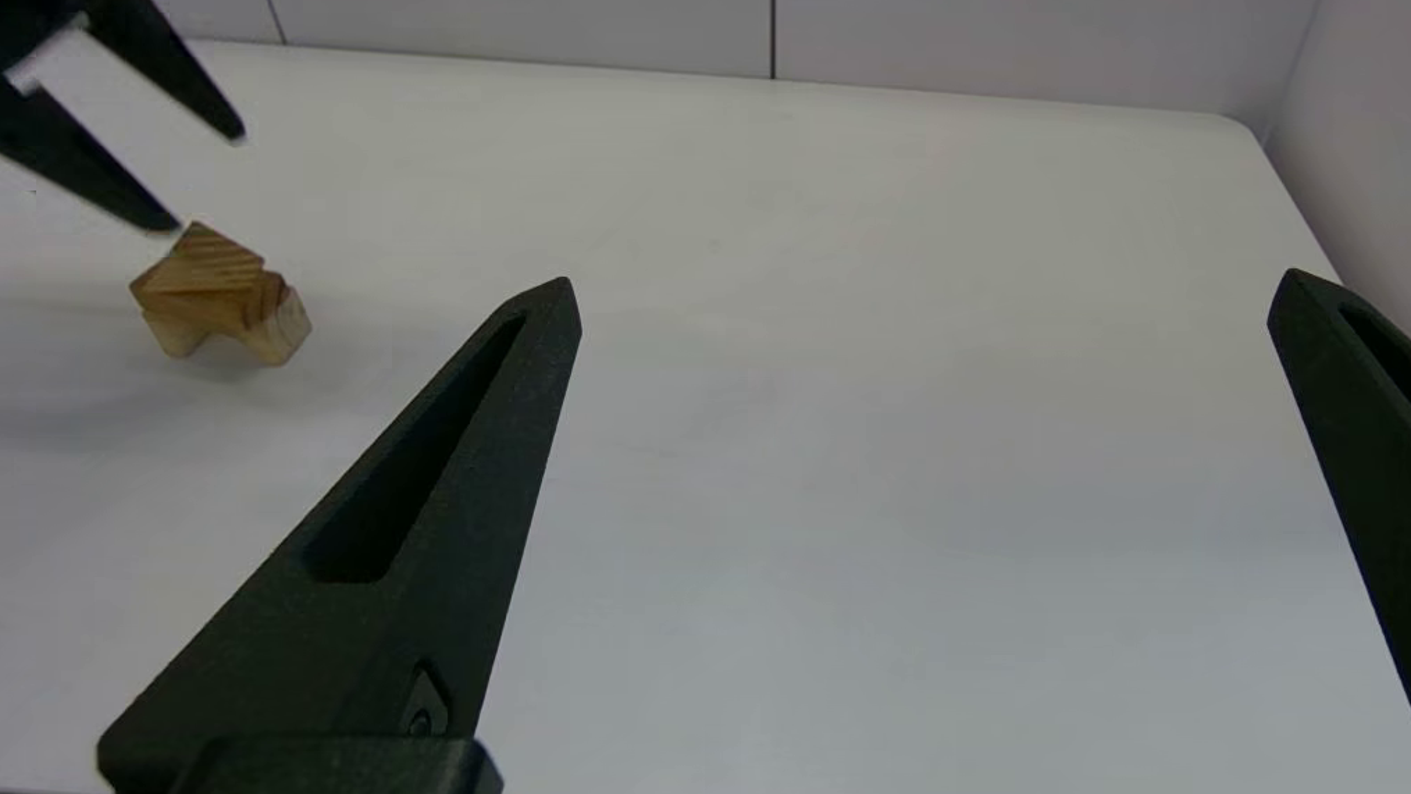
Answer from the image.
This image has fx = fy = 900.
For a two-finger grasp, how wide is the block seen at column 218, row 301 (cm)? The real width of the block seen at column 218, row 301 is roughly 7.2 centimeters.
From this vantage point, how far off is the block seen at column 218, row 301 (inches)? The block seen at column 218, row 301 has a depth from the camera of 16.3 inches.
